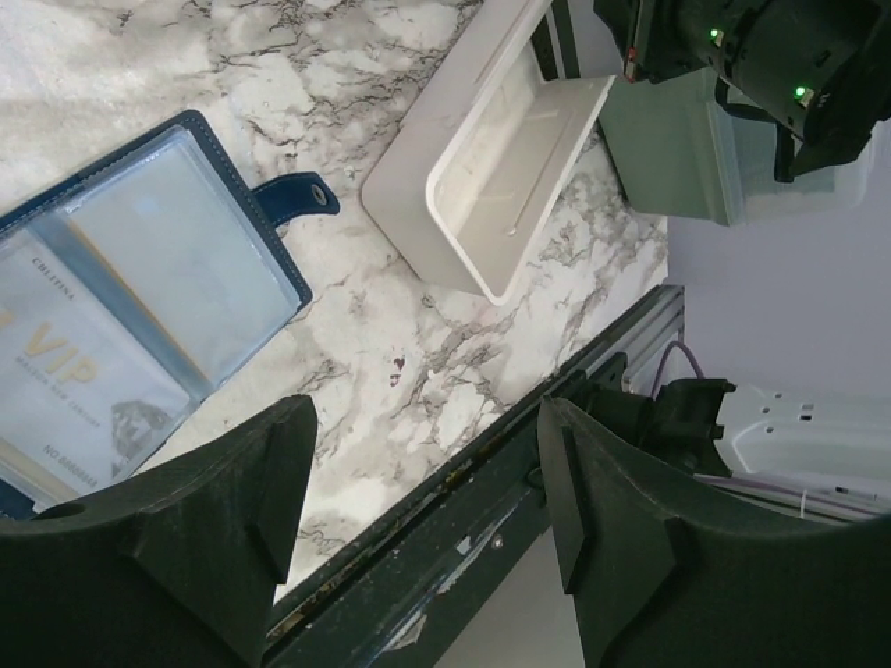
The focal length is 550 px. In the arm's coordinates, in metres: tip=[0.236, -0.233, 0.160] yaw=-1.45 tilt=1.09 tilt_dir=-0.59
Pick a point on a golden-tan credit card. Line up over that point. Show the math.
Golden-tan credit card: at (63, 383)
Spot straight below the gripper: (187, 358)
Offset right in the picture ≈ -0.047 m
Offset up in the picture ≈ -0.003 m
Picture right, in the arm's axes = (cos(yaw), sin(yaw)) = (cos(-1.45), sin(-1.45)) = (0.121, -0.993)
Picture up, in the arm's axes = (-sin(yaw), cos(yaw)) = (0.993, 0.121)
Move = offset right · picture right + offset up · picture up = -0.047 · (0.121, -0.993) + (-0.003) · (0.993, 0.121) = (-0.009, 0.046) m
Target = tip + move = (0.236, -0.233) + (-0.009, 0.046) = (0.227, -0.187) m
Length of the move = √((-0.009)² + 0.046²) = 0.047 m
Already lined up (within 0.02 m)? 0.047 ≥ 0.02, so no
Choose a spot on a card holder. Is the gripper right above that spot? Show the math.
Card holder: at (153, 265)
Spot straight below the gripper: (187, 358)
Offset right in the picture ≈ -0.012 m
Offset up in the picture ≈ 0.040 m
Picture right, in the arm's axes = (cos(yaw), sin(yaw)) = (cos(-1.45), sin(-1.45)) = (0.121, -0.993)
Picture up, in the arm's axes = (-sin(yaw), cos(yaw)) = (0.993, 0.121)
Move = offset right · picture right + offset up · picture up = -0.012 · (0.121, -0.993) + 0.040 · (0.993, 0.121) = (0.038, 0.017) m
Target = tip + move = (0.236, -0.233) + (0.038, 0.017) = (0.274, -0.216) m
Length of the move = √(0.038² + 0.017²) = 0.042 m
Lined up (within 0.02 m)? 0.042 ≥ 0.02, so no
